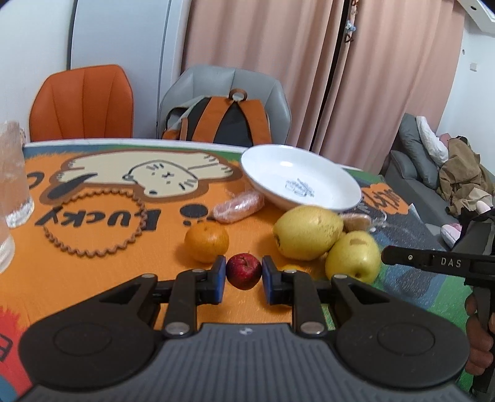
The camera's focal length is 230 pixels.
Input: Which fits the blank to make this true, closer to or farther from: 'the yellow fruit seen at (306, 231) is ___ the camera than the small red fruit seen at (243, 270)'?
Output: Farther from.
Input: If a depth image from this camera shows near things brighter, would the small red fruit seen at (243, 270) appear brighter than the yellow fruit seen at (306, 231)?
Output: Yes.
